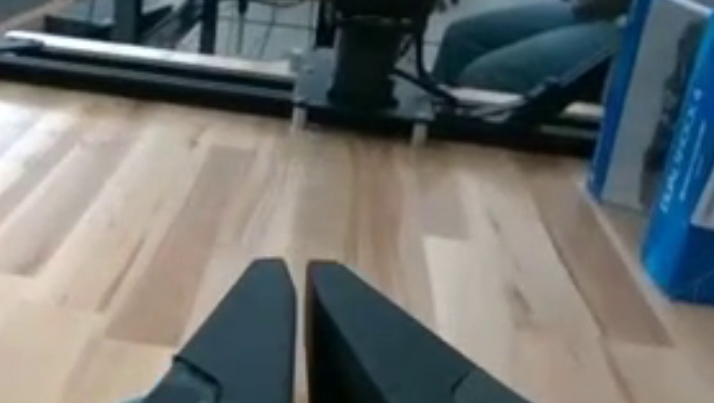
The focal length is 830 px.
Question: What distance is the spot at (50, 168) from the camera at? Measure in m.
Answer: ~0.578 m

Question: Of the two, the spot at (98, 383) and the spot at (350, 127), which is closest to the camera?
Answer: the spot at (98, 383)

Question: Would the spot at (520, 106) be farther from the viewpoint than the spot at (165, 293)?
Answer: yes

Question: Would you say the spot at (522, 114) or the spot at (196, 252) is farther from the camera?
Answer: the spot at (522, 114)

Question: Determine the distance from the spot at (522, 114) to the spot at (50, 168). Measure in m.
Answer: ~0.420 m

